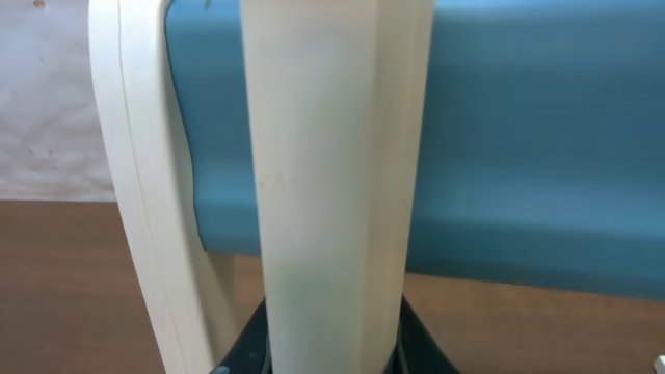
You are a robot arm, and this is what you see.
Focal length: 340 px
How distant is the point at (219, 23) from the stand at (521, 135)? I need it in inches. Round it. They're about 3 inches apart.
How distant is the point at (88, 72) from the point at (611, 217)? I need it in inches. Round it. They're about 18 inches apart.
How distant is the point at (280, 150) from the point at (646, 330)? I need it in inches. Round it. They're about 15 inches apart.
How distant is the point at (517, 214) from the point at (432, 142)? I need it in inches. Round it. They're about 1 inch apart.
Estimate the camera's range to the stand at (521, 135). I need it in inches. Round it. Approximately 3 inches.
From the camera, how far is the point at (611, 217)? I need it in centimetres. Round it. Around 7 centimetres.
